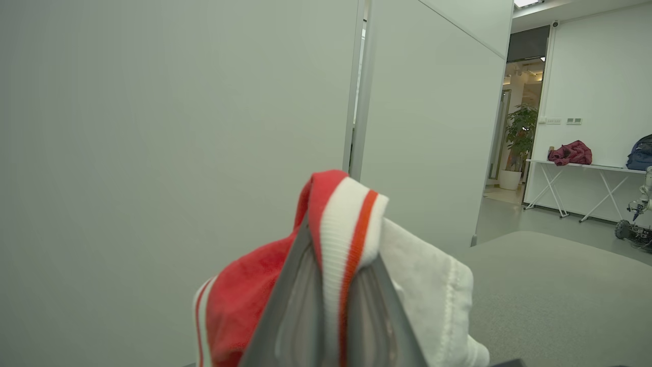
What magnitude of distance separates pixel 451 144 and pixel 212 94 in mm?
1039

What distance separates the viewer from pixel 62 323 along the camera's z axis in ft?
1.510

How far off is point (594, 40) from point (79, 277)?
5.169 meters

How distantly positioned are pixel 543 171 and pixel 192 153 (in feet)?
15.032

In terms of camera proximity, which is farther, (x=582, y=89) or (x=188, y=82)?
(x=582, y=89)

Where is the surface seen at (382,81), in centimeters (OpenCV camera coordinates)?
(19.2, -32.0, 85.9)

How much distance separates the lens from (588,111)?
3125 mm

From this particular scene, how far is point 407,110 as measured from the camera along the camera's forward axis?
0.952 metres

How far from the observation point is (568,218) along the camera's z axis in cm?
327.0

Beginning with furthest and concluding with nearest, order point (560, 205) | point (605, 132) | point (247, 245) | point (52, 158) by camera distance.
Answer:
point (560, 205)
point (605, 132)
point (247, 245)
point (52, 158)

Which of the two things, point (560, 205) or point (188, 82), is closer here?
point (188, 82)

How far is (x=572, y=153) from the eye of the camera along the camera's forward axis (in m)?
3.125

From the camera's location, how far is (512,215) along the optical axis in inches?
131.10

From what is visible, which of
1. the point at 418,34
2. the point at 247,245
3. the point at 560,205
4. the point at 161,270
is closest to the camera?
the point at 161,270

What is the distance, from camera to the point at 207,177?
1.912ft

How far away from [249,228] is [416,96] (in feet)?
2.555

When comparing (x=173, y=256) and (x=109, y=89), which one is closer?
(x=109, y=89)

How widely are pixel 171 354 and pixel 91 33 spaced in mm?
723

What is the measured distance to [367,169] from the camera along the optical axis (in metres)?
0.883

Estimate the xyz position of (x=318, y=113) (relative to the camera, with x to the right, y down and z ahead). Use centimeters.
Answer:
(-2.7, -17.7, 73.3)

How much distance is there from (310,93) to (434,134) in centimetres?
63.5

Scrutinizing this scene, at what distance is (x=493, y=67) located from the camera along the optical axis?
1.285 metres

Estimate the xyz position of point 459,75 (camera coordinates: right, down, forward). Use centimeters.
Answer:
(59.7, -44.4, 111.5)
